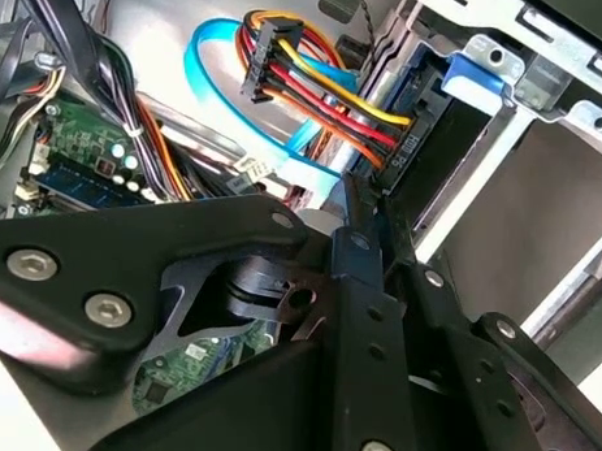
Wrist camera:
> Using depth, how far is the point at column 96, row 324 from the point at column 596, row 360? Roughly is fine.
approximately 6 in
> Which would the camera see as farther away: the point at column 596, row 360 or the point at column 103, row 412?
the point at column 596, row 360
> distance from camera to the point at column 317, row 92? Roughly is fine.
approximately 6 in
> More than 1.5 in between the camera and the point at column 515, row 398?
yes
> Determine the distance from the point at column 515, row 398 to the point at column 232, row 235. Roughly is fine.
approximately 2 in
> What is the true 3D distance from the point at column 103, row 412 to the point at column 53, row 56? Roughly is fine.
approximately 10 in
